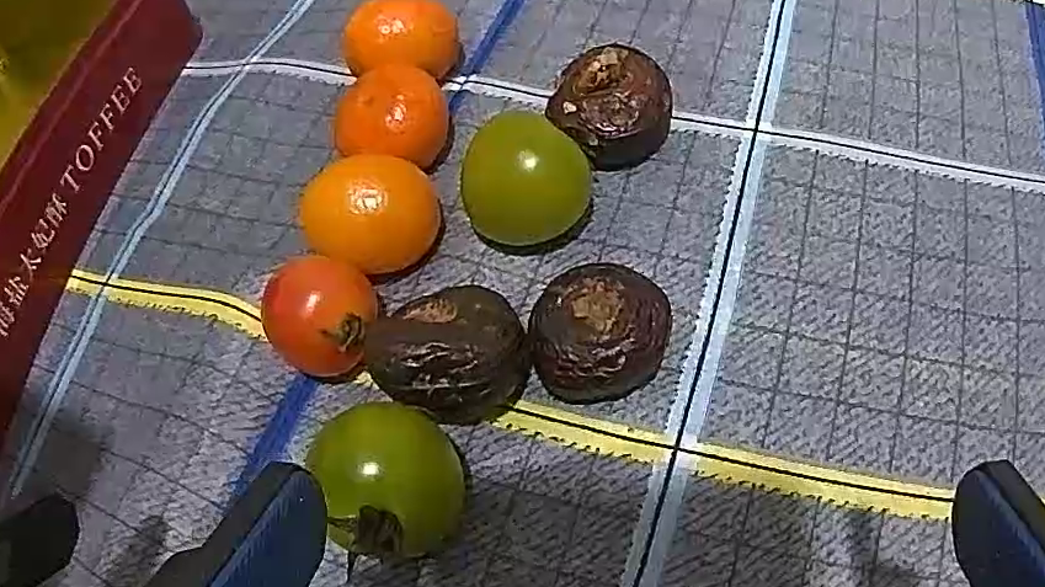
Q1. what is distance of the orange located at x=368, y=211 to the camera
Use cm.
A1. 19.3 cm

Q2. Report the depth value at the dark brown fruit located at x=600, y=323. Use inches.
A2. 7.0 in

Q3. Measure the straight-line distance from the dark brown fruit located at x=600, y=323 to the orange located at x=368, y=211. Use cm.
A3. 7.0 cm

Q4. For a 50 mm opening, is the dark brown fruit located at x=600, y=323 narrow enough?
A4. yes

